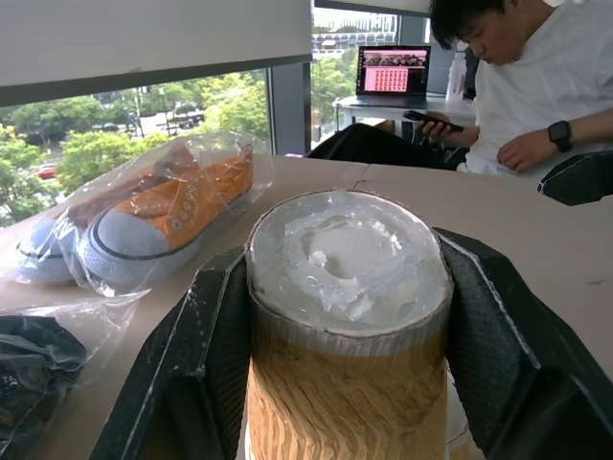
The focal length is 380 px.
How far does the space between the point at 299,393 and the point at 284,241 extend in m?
0.036

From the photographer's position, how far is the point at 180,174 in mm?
439

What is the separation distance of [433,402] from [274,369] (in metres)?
0.036

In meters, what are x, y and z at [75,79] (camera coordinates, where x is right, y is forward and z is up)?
(-0.418, 0.671, 0.275)

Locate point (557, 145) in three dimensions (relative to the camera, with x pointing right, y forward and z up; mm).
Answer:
(555, 838, 194)

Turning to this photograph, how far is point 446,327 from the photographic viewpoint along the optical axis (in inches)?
3.20

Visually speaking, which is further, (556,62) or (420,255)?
(556,62)

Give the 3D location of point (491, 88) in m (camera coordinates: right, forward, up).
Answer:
(0.511, 1.050, 0.401)

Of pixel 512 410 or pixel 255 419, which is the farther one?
pixel 255 419

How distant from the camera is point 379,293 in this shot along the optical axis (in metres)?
0.079

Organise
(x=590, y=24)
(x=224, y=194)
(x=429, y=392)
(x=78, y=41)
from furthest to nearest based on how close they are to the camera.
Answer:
(x=590, y=24)
(x=78, y=41)
(x=224, y=194)
(x=429, y=392)

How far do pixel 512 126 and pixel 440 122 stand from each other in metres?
0.185

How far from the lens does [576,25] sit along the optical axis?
0.858m

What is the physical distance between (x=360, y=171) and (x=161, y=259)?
391mm

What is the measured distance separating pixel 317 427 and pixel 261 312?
1.13 inches

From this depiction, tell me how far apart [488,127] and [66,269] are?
1.085 metres

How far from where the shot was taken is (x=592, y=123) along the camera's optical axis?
2.660 feet

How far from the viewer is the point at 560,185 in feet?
0.640

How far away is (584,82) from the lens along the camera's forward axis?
0.864 meters

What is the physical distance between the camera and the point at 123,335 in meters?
0.296

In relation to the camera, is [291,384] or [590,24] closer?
[291,384]

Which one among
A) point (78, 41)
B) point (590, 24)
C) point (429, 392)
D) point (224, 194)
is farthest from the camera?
point (590, 24)

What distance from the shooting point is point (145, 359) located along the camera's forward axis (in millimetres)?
63
